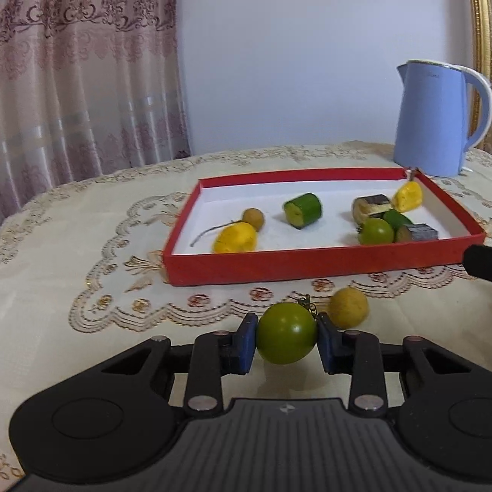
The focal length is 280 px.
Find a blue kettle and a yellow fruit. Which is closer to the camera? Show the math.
Blue kettle: at (432, 142), depth ≈ 46.2 cm
Yellow fruit: at (348, 304), depth ≈ 19.0 cm
Comparison: 19.0 < 46.2
Closer to the camera: yellow fruit
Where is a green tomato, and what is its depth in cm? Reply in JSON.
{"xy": [285, 337], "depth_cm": 12.6}
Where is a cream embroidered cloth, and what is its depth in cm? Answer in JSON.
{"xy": [77, 289], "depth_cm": 23.5}
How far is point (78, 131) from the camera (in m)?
0.700
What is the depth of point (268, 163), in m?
0.527
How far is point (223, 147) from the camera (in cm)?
126.4
